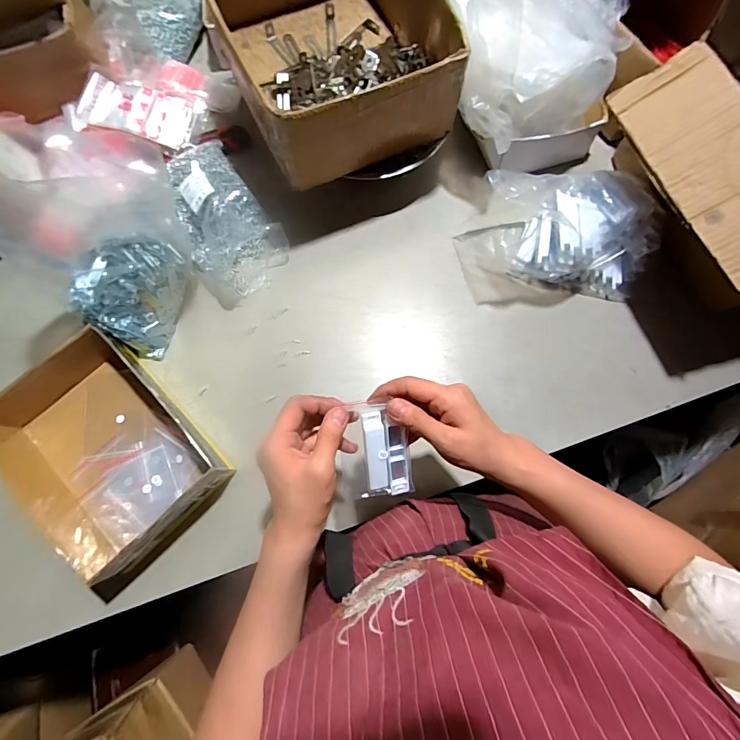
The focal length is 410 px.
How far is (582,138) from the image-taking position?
59.9 cm

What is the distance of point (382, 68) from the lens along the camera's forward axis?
51.4cm

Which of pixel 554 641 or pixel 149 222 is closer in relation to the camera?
pixel 554 641

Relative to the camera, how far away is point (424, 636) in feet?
0.795

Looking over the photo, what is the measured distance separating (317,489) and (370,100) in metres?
0.422

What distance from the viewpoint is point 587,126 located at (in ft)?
1.929

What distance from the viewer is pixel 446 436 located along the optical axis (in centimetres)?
36.3

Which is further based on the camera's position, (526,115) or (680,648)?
(526,115)

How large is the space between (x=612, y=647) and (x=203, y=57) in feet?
3.044

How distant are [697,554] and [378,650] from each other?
1.011 feet

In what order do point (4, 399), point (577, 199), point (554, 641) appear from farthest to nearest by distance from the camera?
point (577, 199), point (4, 399), point (554, 641)

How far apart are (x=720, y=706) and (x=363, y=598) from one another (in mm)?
201

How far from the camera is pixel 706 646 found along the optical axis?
9.87 inches

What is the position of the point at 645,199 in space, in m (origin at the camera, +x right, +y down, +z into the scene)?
(0.384, -0.238, 0.562)

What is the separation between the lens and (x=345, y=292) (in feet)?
1.940

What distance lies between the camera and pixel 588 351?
22.92 inches

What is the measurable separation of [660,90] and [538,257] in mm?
219

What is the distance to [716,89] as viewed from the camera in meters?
0.449

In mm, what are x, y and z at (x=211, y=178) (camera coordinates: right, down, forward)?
(-221, -269, 570)

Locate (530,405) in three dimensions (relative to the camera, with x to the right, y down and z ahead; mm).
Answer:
(224, 49, 568)

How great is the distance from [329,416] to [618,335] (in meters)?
0.451

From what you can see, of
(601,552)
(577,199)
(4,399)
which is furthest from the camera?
(577,199)

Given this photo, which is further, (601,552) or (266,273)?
(266,273)
